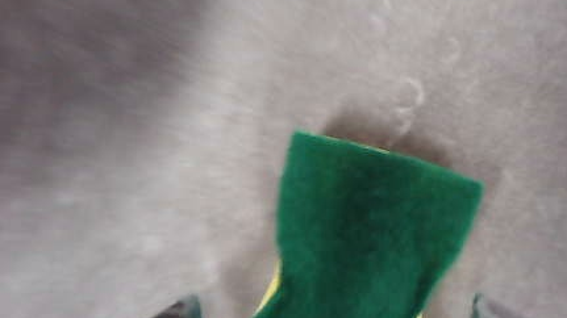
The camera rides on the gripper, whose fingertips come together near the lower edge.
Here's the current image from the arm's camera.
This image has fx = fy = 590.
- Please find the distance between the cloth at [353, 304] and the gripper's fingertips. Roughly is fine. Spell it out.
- Three inches.
